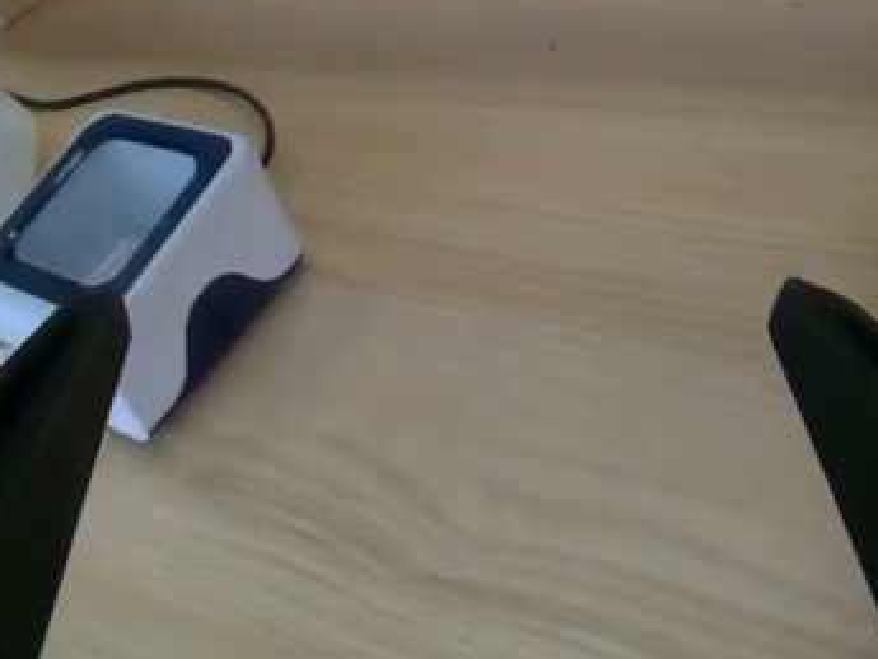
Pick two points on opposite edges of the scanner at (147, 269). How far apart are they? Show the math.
Real size ≈ 10.6 cm
Endpoints: (41, 180), (234, 342)
Size in pixels = √((234 − 41)² + (342 − 180)²) = 252 px
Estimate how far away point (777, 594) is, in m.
0.234
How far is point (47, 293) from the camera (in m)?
0.296
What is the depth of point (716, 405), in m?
0.278
